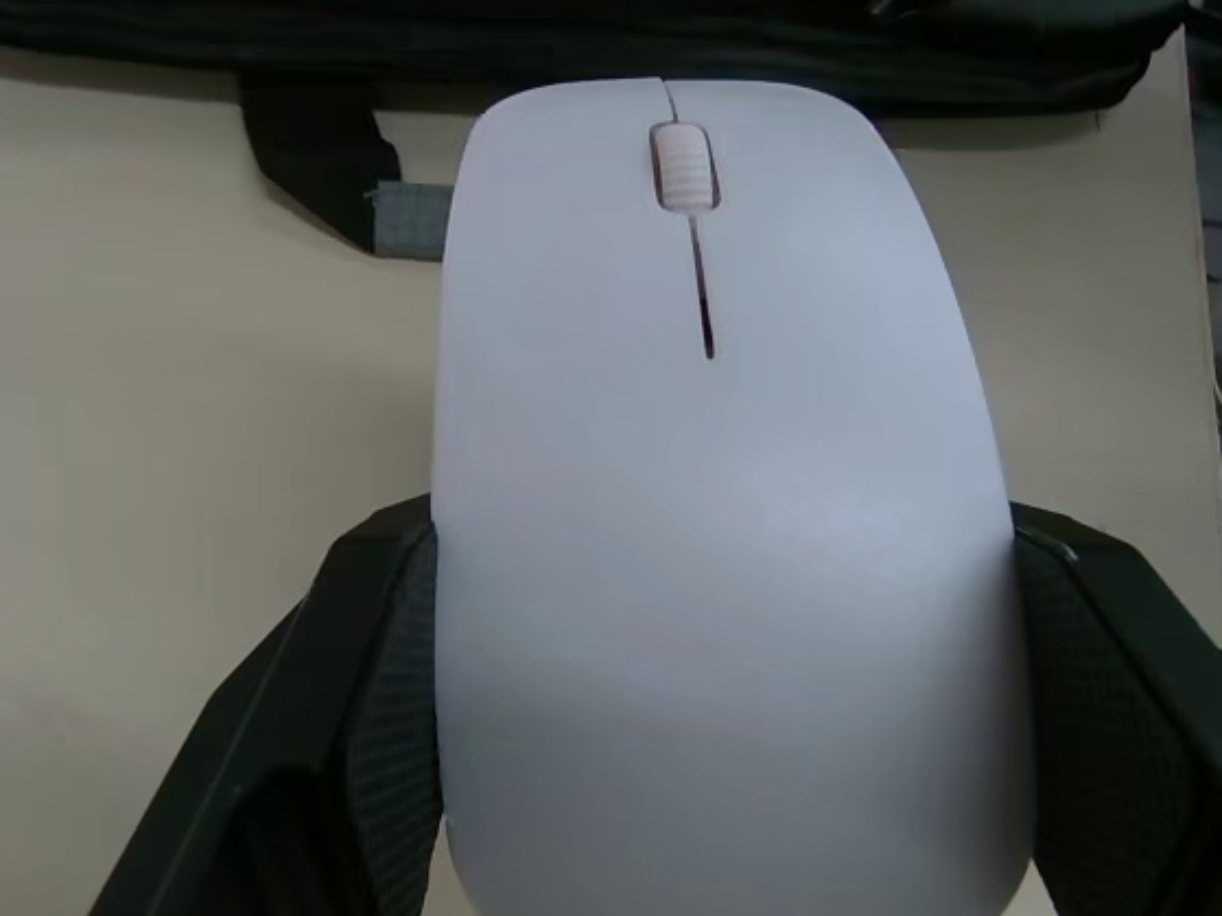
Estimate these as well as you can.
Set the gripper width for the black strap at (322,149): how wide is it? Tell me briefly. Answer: My estimate is 1.4 in.
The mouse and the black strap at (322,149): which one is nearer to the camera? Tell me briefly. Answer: I'd say the mouse.
